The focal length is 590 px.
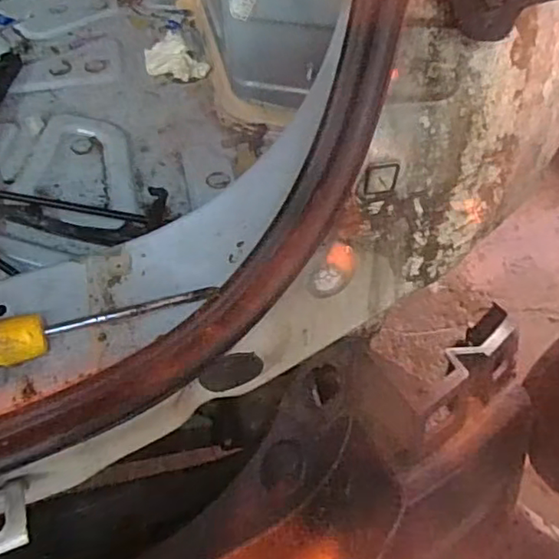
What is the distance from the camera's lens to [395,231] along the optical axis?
0.375 m

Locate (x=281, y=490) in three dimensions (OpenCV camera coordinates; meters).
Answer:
(0.000, 0.158, 0.469)

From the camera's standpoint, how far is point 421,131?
0.349 metres

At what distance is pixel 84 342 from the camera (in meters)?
0.327

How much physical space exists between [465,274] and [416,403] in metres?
0.862

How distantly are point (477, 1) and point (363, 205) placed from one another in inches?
4.86

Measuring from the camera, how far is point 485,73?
0.339 meters

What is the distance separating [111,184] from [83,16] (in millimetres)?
377

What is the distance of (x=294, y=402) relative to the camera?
0.477 m

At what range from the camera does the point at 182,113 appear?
0.740 m

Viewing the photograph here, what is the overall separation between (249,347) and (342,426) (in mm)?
185

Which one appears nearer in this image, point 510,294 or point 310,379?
point 310,379

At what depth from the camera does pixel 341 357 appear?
0.497 meters

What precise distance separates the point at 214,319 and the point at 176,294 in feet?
0.177

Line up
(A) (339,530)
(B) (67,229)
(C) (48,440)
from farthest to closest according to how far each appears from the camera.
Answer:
1. (B) (67,229)
2. (A) (339,530)
3. (C) (48,440)

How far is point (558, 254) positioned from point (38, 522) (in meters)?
1.204

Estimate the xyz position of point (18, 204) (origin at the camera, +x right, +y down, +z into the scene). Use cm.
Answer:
(-27.8, -7.9, 59.7)

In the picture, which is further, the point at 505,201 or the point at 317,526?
the point at 317,526

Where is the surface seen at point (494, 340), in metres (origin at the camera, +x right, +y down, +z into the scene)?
(0.186, 0.051, 0.552)

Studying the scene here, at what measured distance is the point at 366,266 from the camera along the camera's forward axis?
37.8 cm

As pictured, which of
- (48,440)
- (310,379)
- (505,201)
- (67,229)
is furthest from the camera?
(67,229)

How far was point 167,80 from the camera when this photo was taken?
2.537ft

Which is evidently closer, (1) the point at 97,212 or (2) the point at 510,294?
(1) the point at 97,212
